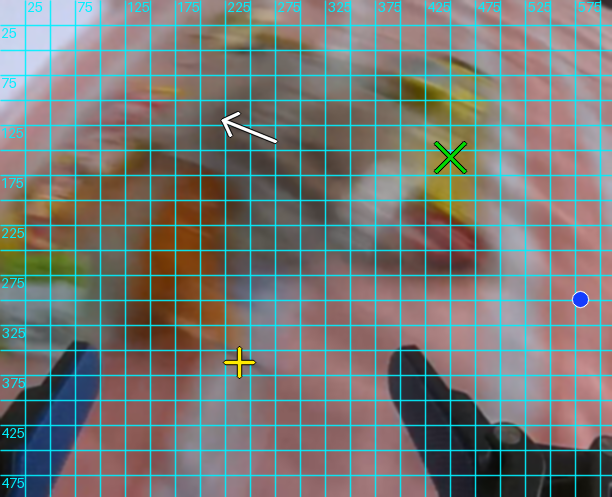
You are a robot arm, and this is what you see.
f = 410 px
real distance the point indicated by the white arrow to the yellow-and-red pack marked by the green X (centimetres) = 11.7
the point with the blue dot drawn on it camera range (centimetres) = 15.3
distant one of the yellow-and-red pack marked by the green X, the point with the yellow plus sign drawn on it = yellow-and-red pack marked by the green X
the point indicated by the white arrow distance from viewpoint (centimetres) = 19.0
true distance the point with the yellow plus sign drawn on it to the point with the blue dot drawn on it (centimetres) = 15.3
